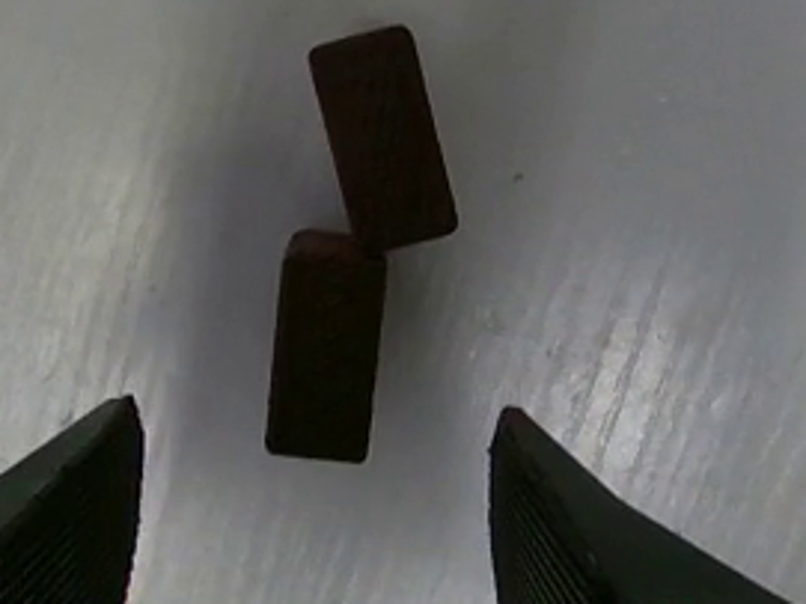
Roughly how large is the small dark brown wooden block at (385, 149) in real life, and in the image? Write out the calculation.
Actual size: about 2.9 cm
Endpoints: (357, 36), (410, 244)
Size in the image = sqrt((410 - 357)^2 + (244 - 36)^2) = 215 px
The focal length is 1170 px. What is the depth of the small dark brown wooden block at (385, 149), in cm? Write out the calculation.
Depth = focal length * actual size / size in the image = 1170 * 2.9 / 215 = 15.8 cm
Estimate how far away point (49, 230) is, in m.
0.190
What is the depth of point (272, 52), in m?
0.185
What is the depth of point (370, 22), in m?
0.184
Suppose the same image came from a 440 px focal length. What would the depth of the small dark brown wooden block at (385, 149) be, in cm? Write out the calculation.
Depth = focal length * actual size / size in the image = 440 * 2.9 / 215 = 5.9 cm
